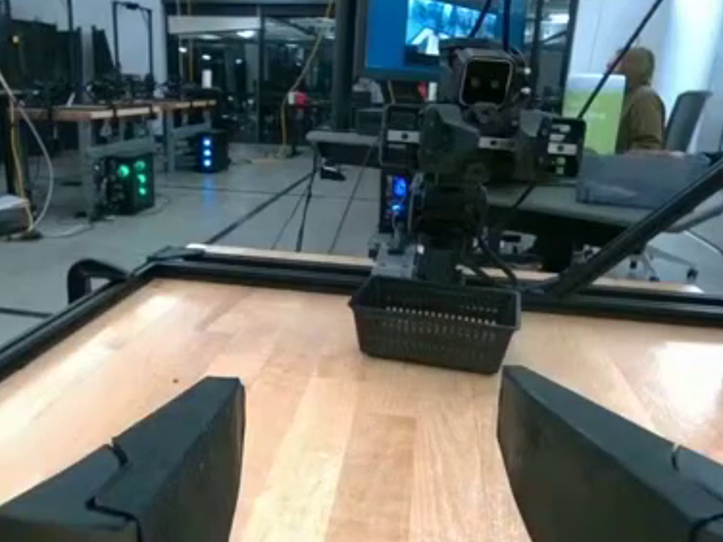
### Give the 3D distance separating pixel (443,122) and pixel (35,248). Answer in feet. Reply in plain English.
12.3 ft or so.

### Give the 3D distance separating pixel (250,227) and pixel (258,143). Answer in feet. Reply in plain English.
5.6 ft or so.

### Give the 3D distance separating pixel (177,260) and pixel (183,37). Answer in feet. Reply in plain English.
16.6 ft or so.

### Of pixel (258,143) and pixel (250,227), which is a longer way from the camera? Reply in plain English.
Pixel (258,143) is the more distant one.

